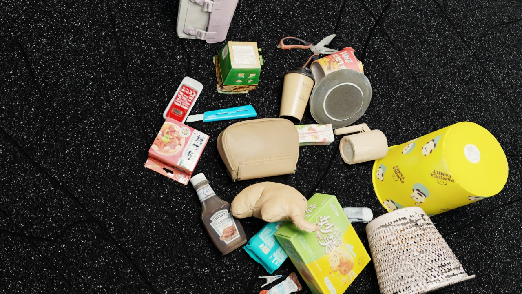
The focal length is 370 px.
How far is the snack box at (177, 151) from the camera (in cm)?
90.3
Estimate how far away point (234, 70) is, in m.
0.940
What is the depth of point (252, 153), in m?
0.891
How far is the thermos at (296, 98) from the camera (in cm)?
102.8
